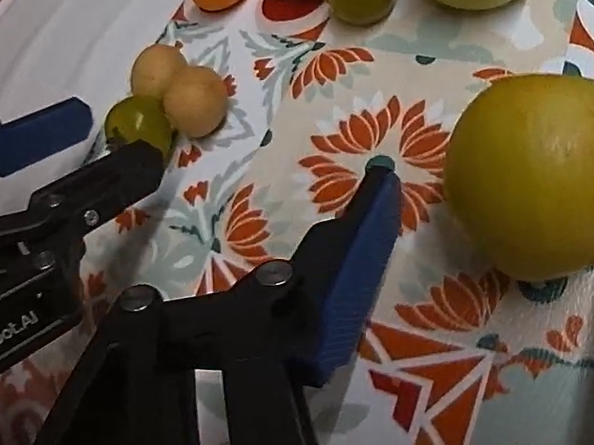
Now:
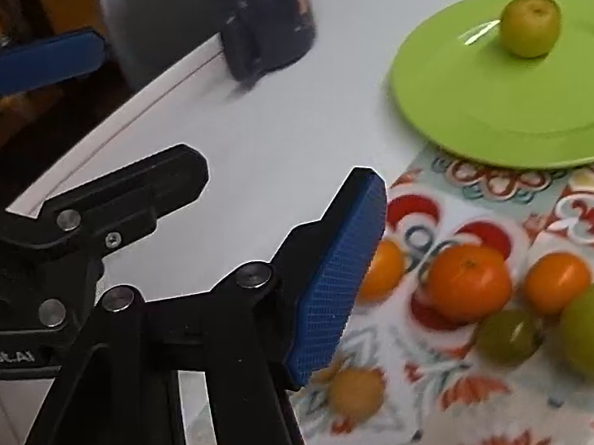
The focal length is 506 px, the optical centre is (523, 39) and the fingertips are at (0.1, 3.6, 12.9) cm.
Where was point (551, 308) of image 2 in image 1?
out of view
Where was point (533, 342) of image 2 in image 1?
out of view
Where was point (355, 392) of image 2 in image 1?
[194, 94]
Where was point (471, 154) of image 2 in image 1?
out of view
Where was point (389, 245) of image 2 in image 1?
out of view
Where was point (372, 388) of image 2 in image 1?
[218, 93]
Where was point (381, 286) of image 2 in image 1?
out of view
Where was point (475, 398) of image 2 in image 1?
[331, 74]
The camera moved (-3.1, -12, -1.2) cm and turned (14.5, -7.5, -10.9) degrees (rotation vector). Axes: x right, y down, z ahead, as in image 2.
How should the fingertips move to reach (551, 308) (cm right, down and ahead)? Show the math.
In image 1: out of view, so can't triangulate
Depth ≈ 21.5 cm
Right of the camera ≈ 1.3 cm
Down from the camera ≈ 12.8 cm
From the fingertips = (right, down, depth) − fingertips = (1.3, 12.8, 21.5) − (0.1, 3.6, 12.9) = (1.2, 9.2, 8.6) cm
Between the fingers? no
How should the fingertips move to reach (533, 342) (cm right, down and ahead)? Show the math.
In image 1: out of view, so can't triangulate
Depth ≈ 20.0 cm
Right of the camera ≈ 0.5 cm
Down from the camera ≈ 13.8 cm
From the fingertips = (right, down, depth) − fingertips = (0.5, 13.8, 20.0) − (0.1, 3.6, 12.9) = (0.4, 10.2, 7.1) cm
Between the fingers? no
